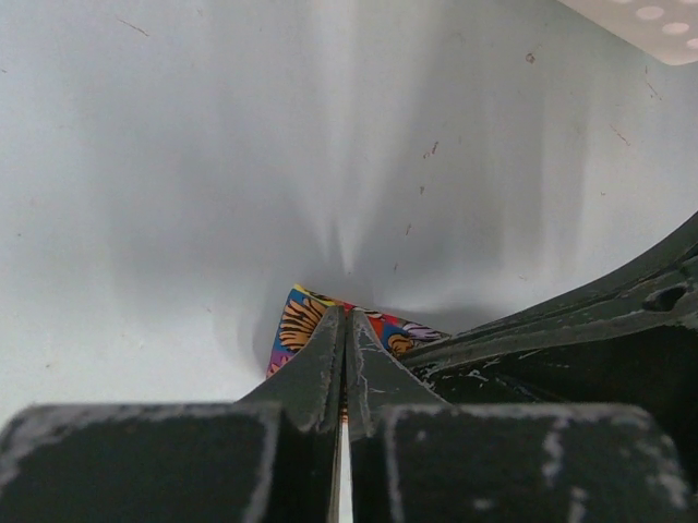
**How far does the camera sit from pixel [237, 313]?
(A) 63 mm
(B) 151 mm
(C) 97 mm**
B

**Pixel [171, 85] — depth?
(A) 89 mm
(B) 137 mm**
B

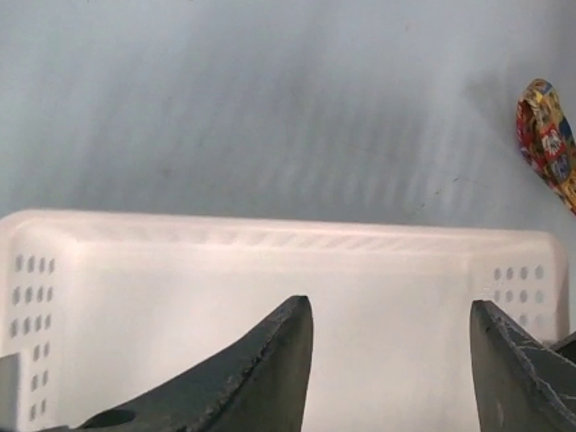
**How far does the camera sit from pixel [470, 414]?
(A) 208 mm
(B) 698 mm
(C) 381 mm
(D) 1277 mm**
C

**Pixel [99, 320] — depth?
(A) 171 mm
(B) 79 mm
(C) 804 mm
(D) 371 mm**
D

